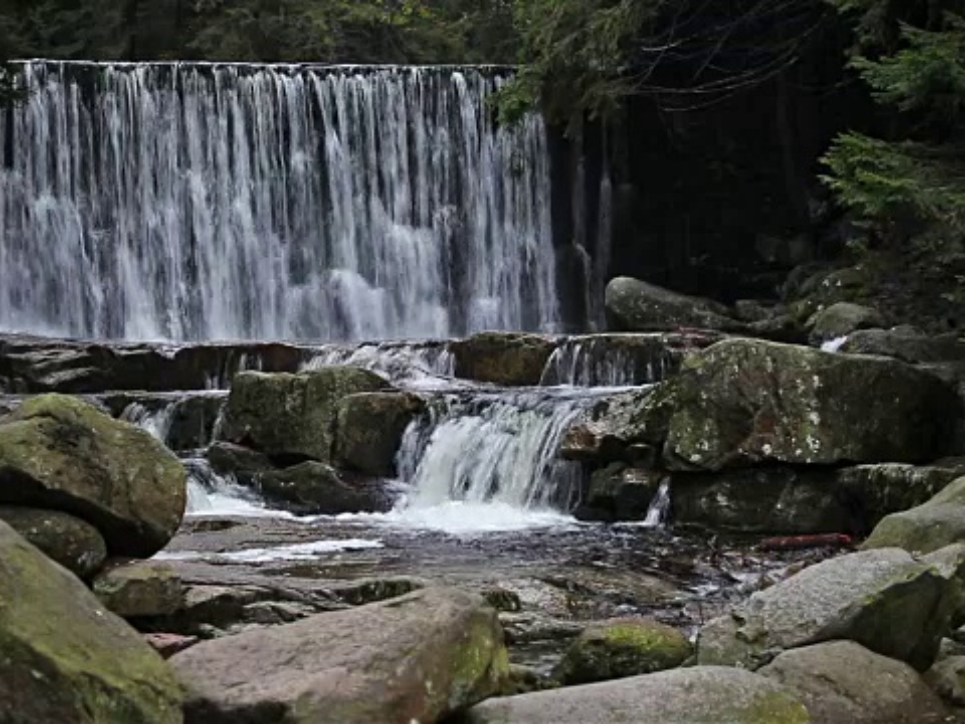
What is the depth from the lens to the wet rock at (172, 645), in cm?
670.7
